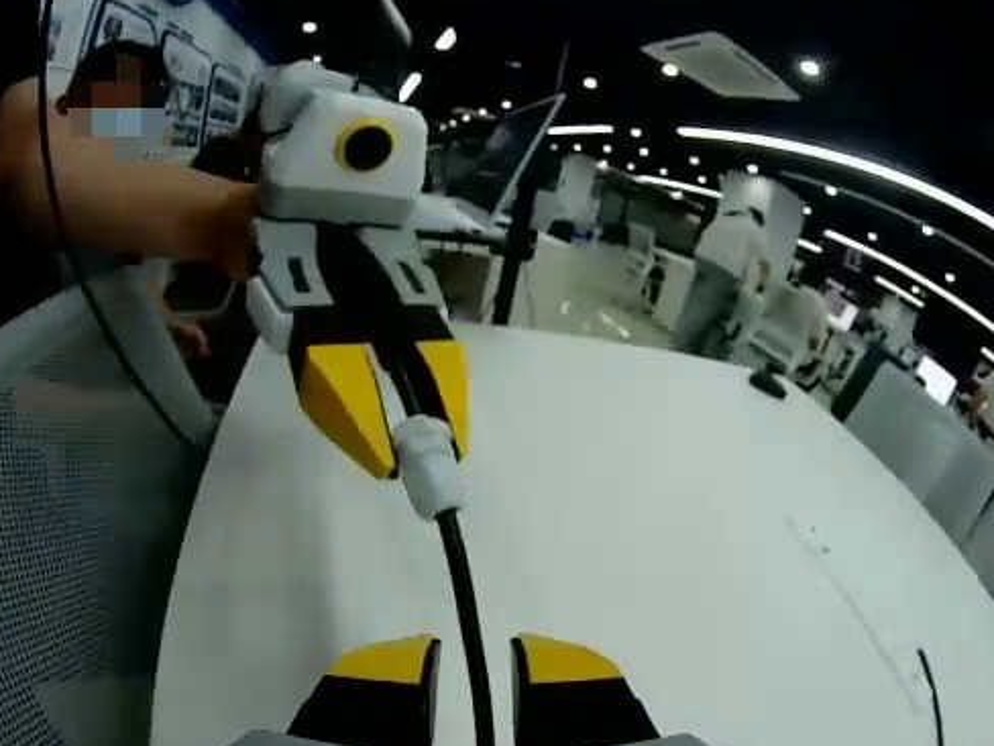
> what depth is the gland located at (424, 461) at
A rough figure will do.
about 13 cm
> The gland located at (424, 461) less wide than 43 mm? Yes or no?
yes
